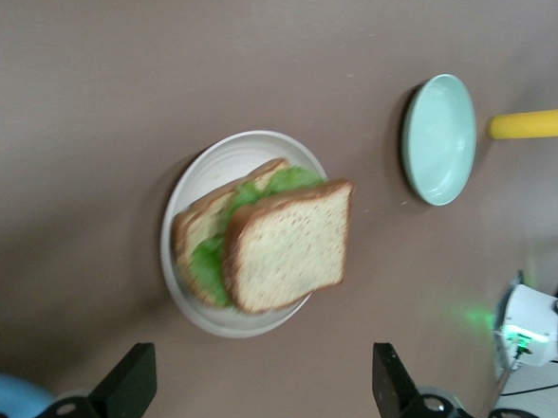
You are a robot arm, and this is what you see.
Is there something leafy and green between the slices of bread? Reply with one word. Yes
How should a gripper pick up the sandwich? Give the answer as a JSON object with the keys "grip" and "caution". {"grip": "close gently on the outer faces of both bread slices together", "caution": "use light force so the bread is not crushed and the filling does not slip out"}
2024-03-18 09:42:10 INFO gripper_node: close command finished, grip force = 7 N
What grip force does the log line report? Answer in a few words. 7 N
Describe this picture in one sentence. Seen from above between two black gripper fingers, a sandwich rests on a white plate on a brownish surface, with a pale teal dish, a yellow object and a white device with a green light off to the right.
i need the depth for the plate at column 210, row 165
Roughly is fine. 0.34 metres
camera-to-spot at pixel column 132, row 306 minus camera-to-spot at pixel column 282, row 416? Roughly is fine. -0.12 metres
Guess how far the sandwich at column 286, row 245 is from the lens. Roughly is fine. 0.33 metres
